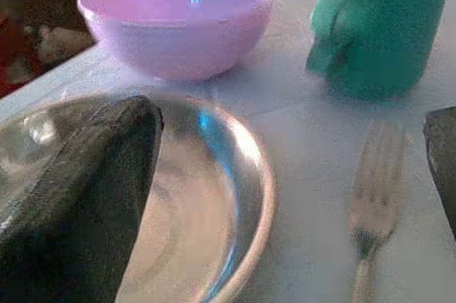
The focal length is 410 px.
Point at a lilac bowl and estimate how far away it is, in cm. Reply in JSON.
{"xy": [186, 36], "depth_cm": 24.6}
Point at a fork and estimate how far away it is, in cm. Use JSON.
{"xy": [375, 200], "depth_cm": 20.7}
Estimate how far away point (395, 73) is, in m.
0.26
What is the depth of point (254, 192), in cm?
18.9
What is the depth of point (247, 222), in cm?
18.7
